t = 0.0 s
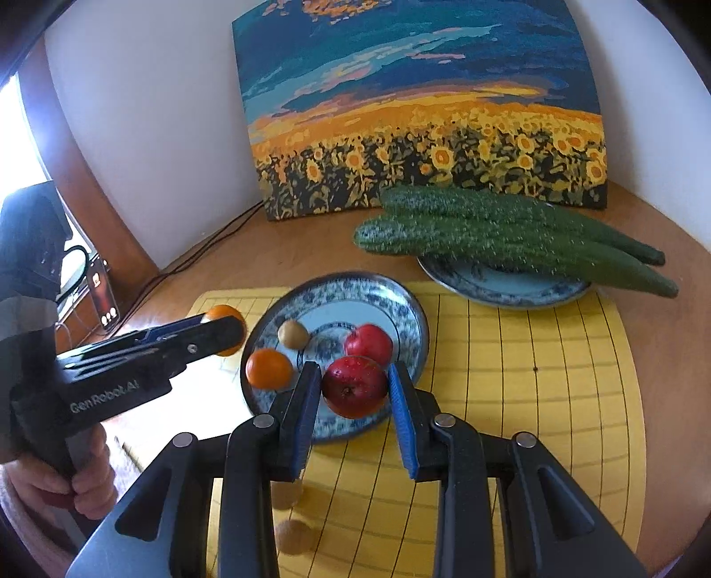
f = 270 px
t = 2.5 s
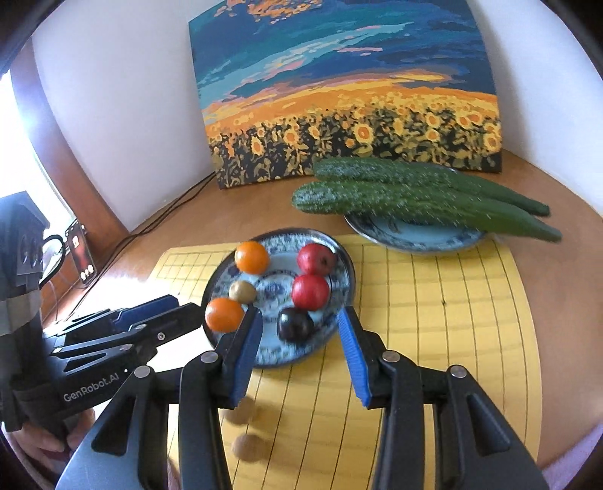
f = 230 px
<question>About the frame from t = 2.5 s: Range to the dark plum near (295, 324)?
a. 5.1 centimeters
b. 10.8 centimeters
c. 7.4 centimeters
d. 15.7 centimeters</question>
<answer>d</answer>
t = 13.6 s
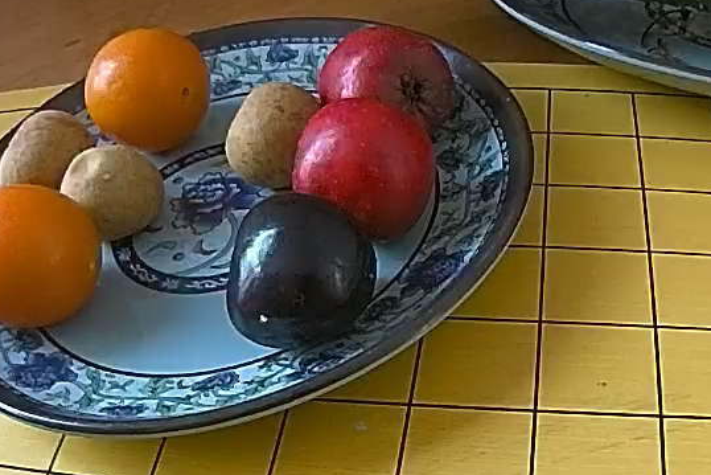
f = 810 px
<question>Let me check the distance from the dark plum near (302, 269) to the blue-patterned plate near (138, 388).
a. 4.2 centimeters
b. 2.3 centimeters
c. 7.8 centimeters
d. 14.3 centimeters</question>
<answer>a</answer>
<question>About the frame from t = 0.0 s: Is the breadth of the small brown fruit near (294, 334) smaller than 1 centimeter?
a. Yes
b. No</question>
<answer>b</answer>
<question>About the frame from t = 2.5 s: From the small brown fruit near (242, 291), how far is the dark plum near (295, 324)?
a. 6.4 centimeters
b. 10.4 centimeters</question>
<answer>a</answer>
